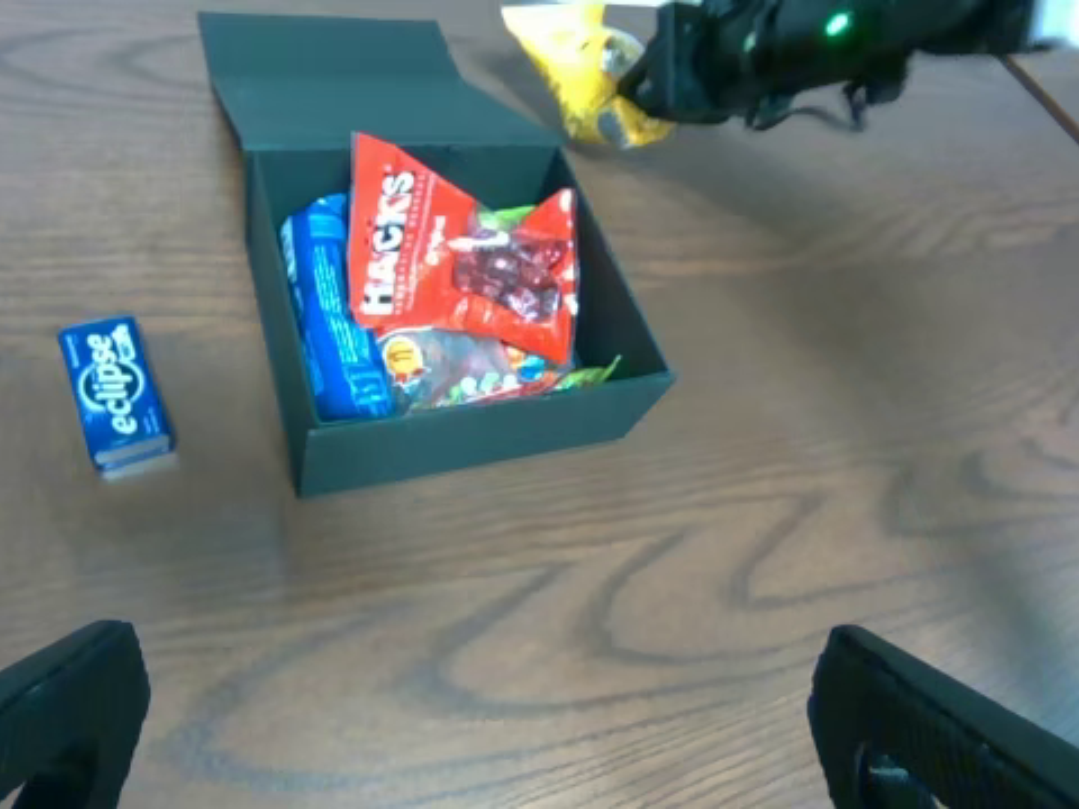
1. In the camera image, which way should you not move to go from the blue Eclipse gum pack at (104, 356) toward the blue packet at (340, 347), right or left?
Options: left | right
left
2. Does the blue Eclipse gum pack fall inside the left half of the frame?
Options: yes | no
yes
